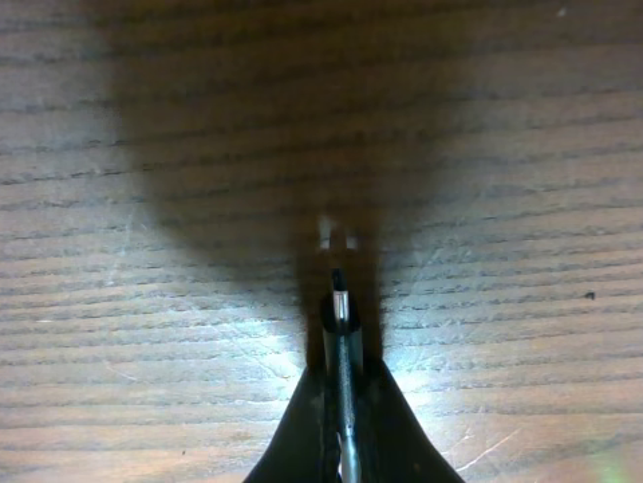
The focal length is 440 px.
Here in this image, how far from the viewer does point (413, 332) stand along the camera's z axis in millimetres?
85

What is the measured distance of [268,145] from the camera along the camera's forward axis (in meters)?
0.06

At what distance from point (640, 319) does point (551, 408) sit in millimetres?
32

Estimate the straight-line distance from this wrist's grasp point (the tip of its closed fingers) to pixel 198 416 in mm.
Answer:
32

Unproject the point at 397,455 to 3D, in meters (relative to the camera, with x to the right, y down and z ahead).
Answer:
(0.011, 0.030, 0.061)

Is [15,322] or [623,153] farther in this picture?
[15,322]

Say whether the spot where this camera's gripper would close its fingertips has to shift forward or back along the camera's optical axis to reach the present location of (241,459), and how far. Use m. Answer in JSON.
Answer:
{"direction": "forward", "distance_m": 0.021}

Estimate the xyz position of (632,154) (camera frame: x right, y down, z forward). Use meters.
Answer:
(0.046, -0.013, 0.062)

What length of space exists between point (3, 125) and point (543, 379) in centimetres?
10.9

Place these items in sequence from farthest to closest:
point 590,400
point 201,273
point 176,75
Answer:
point 590,400
point 201,273
point 176,75

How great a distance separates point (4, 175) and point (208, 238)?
0.098 feet

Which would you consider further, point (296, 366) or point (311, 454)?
point (296, 366)

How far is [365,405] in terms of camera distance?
76mm

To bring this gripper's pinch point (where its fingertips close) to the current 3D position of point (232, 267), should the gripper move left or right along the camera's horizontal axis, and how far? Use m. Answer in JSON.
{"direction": "left", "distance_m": 0.017}

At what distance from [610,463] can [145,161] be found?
14.2 centimetres

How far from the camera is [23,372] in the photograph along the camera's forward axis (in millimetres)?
92

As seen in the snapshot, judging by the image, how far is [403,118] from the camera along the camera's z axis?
0.06 m

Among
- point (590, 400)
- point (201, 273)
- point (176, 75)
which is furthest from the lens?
point (590, 400)

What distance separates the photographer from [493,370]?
0.09m

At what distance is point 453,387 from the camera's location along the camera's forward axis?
9.7 cm

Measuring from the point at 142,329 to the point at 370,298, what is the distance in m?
0.04

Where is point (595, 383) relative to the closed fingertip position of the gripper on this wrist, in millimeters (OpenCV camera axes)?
(60, -2, 1)

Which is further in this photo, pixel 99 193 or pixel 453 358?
pixel 453 358

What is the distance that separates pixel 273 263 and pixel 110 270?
0.092 feet

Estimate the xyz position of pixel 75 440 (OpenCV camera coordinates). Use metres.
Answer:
(-0.061, 0.049, 0.109)

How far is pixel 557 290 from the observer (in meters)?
0.08

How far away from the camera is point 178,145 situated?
61 millimetres
